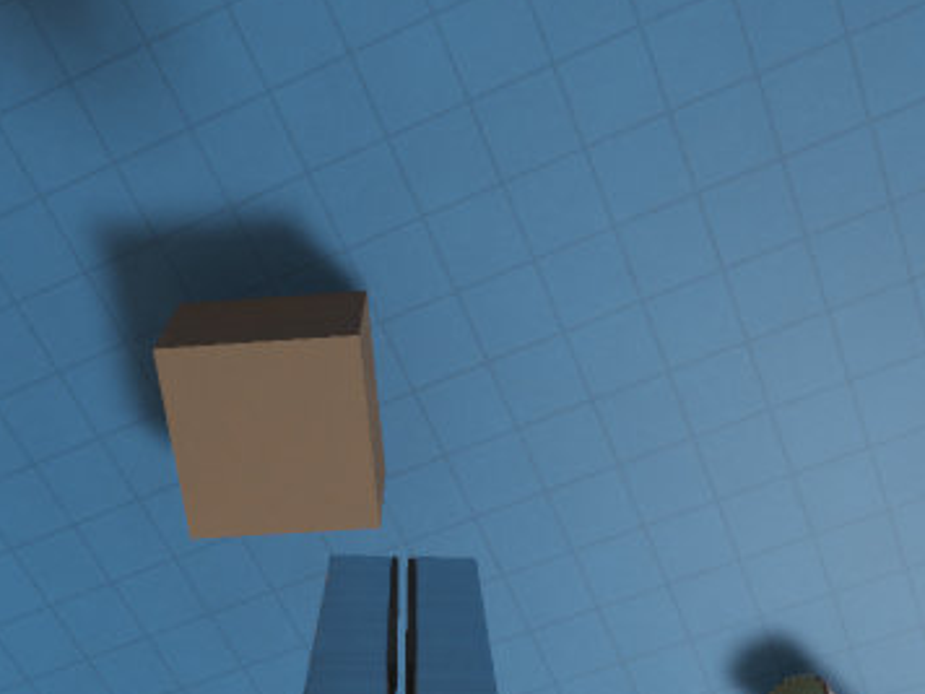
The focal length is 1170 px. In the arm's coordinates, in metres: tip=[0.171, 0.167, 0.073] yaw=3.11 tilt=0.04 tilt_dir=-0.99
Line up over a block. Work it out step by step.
Block: at (274, 414)
Where the gripper would land: (416, 360)
Error right in the image ≈ -0.019 m
Error up in the image ≈ -0.002 m
Image right, in the arm's axes = (cos(yaw), sin(yaw)) = (cos(3.11), sin(3.11)) = (-1.000, 0.032)
Image up, in the arm's axes = (-sin(yaw), cos(yaw)) = (-0.032, -1.000)
Move = error right × image right + error up × image up = -0.019 × (-1.000, 0.032) + (-0.002) × (-0.032, -1.000) = (0.019, 0.001) m
New position = tip + move = (0.171, 0.167) + (0.019, 0.001) = (0.190, 0.168) m
Distance to move = √(0.019² + 0.001²) = 0.019 m
Lined up before moving (within 0.02 m)? 0.019 < 0.02, so yes
